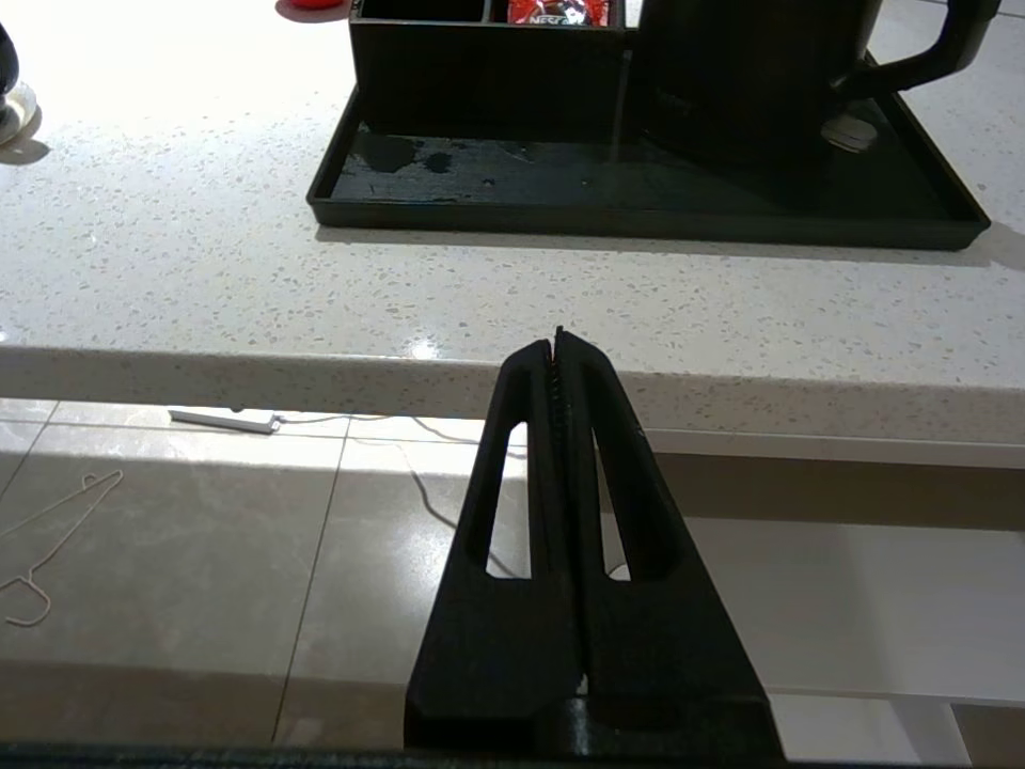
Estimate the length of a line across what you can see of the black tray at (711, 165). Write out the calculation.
Real size: about 34.7 cm
Opposite edges: (327, 151), (955, 174)
Size in pixels = sqrt((955 - 327)^2 + (174 - 151)^2) = 628 px
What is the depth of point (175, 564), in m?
1.096
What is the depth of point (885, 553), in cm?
59.1
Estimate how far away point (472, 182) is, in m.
0.391
